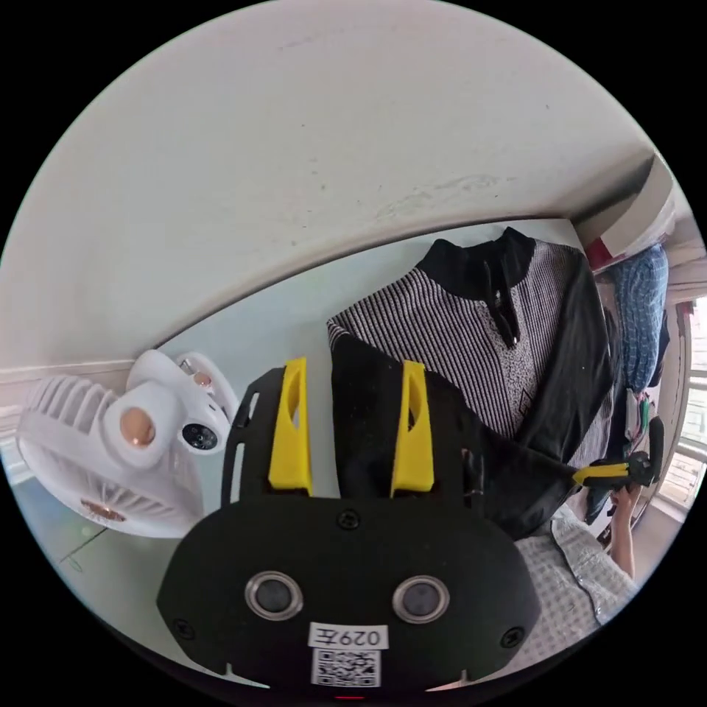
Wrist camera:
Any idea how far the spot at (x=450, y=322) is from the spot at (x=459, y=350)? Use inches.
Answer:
1.3
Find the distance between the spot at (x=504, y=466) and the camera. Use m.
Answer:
0.223
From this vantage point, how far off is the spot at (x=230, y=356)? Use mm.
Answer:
233
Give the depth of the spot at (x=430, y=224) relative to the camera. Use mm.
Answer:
216
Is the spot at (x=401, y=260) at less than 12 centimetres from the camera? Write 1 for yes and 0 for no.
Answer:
0
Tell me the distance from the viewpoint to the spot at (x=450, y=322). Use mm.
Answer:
222
